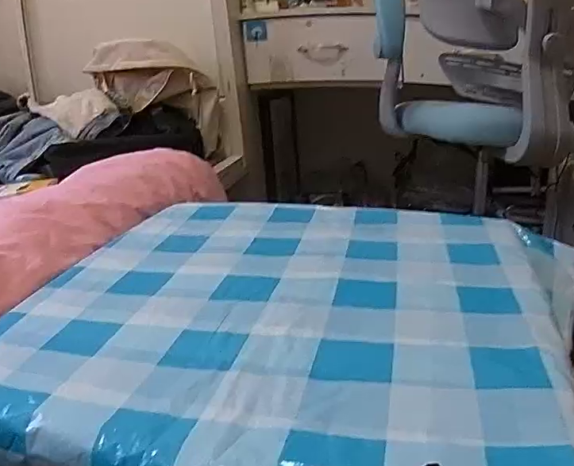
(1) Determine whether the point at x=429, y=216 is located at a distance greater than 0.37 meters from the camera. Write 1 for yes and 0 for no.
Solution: 1
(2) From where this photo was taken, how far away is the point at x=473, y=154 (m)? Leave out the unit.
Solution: 1.7
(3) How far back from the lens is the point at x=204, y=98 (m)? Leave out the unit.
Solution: 1.2
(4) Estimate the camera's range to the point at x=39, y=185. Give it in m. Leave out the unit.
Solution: 0.9
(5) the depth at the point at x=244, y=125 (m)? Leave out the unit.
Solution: 1.3
